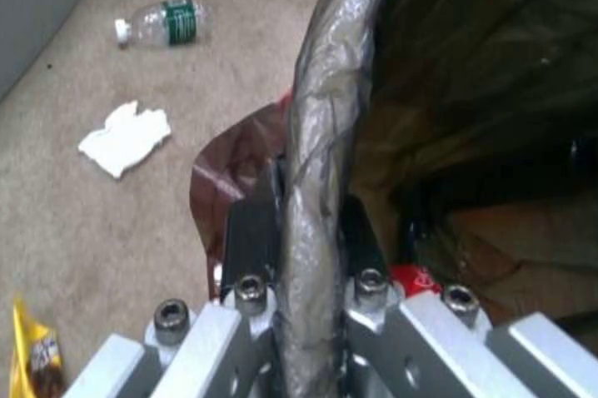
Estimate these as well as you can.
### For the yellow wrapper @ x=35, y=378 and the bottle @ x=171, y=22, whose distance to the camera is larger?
I think the bottle.

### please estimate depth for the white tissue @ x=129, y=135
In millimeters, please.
611mm from the camera.

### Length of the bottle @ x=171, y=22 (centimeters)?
close to 17.6cm

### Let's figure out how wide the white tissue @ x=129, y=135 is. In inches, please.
Roughly 4.5in.

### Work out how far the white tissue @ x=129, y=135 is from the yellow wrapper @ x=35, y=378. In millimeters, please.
That's roughly 300mm.

